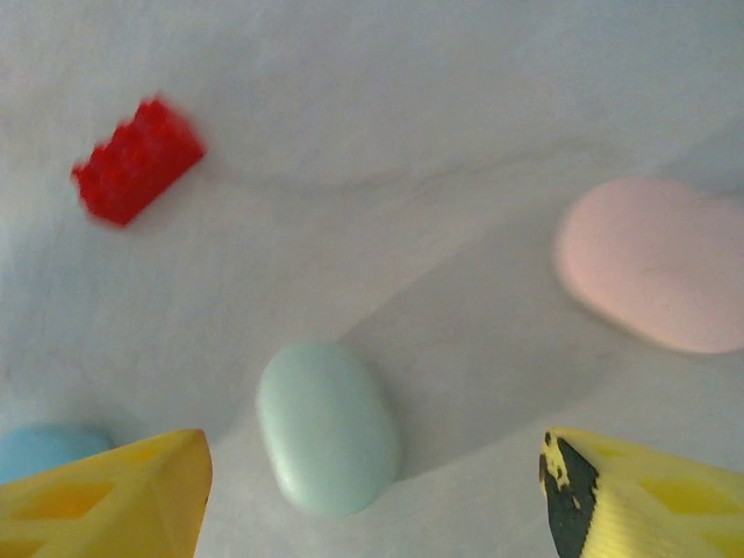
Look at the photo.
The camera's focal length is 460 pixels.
> Could you tell me the side and height adjustment to line the gripper up with the pink case @ (x=651, y=262)?
Right by 0.077 metres / up by 0.022 metres.
> Gripper needs to go left or right to reach the mint case @ (x=329, y=423)?
Left.
> The mint case @ (x=329, y=423) — how far ahead of the fingertips along the approach axis?
0.048 metres.
